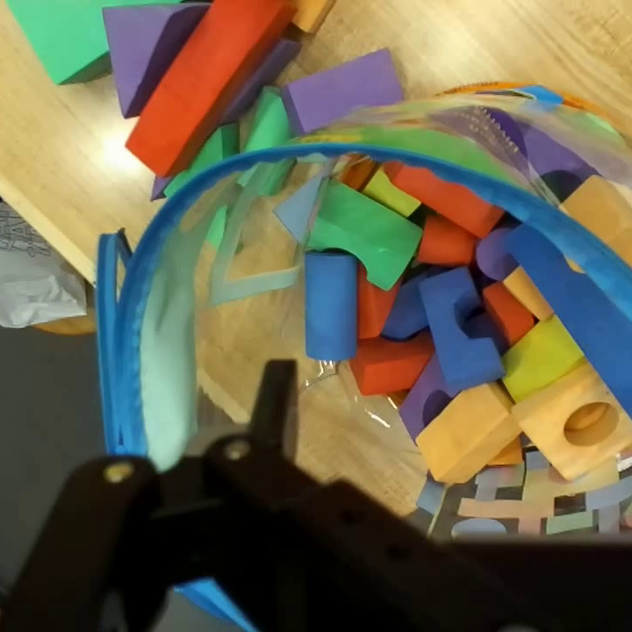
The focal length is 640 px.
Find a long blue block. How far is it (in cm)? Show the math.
Location: (467, 354)
Edges: (438, 274), (478, 384)
Size in pixels = sqrt((478 - 438)^2 + (384 - 274)^2) = 117 px
Real size: about 8.2 cm
Depth = focal length * real size / size in pixels = 640 * 8.2 / 117 = 44.9 cm
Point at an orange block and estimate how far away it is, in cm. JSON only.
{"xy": [237, 33], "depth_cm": 41.5}
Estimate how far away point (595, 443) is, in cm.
44.6
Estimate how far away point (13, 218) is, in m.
0.856
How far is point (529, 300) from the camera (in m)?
0.416
